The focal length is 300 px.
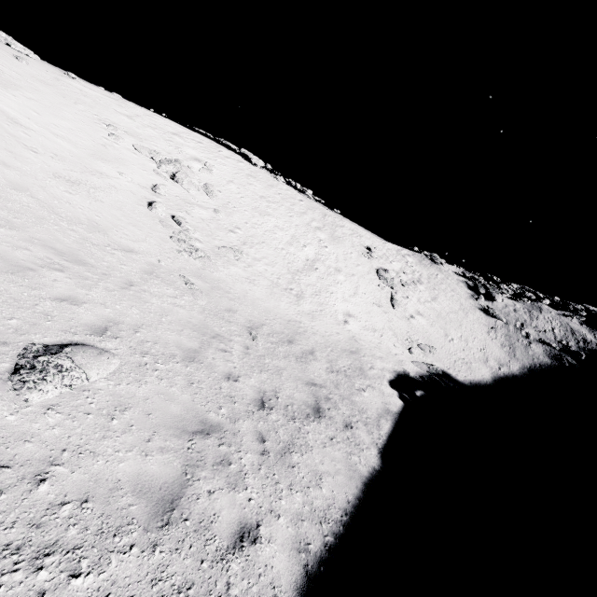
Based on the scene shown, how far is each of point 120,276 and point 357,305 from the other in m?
16.8

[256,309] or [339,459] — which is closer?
[339,459]

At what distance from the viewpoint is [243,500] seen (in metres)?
4.70

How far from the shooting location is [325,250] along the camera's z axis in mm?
26531

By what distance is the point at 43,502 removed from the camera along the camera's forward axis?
10.4 ft

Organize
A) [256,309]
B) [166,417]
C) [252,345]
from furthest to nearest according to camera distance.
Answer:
[256,309]
[252,345]
[166,417]

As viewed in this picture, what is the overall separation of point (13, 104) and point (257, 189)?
16567mm

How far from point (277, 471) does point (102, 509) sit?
3.16 metres

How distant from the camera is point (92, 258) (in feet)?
29.2

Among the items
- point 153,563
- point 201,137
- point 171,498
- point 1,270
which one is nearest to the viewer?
point 153,563

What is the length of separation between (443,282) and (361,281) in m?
13.1

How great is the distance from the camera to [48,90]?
16156mm

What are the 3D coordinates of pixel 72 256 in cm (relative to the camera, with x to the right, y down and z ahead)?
(-626, -115, 827)

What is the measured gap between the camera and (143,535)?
11.2ft

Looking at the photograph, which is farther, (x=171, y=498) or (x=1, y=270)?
(x=1, y=270)

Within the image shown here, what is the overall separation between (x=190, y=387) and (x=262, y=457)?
7.14 feet

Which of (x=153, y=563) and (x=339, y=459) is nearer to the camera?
(x=153, y=563)

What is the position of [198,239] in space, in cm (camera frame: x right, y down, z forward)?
(-525, -310, 1562)

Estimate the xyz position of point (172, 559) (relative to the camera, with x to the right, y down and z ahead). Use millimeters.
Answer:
(-1427, 2943, 3369)

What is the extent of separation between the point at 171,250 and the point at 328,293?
11671mm

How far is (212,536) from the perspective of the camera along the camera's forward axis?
3873 mm

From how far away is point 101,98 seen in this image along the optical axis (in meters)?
20.0

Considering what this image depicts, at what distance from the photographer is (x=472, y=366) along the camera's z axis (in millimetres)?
22484
